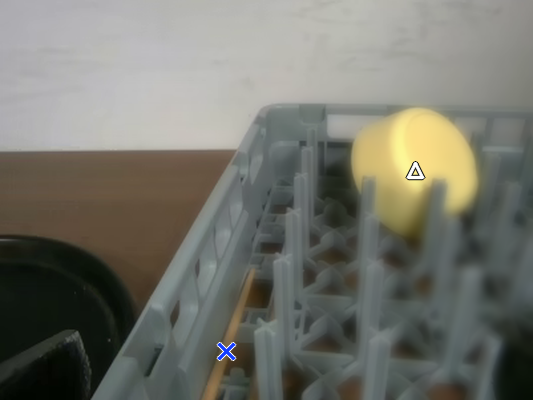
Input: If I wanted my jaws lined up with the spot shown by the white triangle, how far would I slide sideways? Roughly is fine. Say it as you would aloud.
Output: Ten centimetres to the right
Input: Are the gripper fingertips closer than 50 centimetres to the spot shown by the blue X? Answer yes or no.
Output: Yes
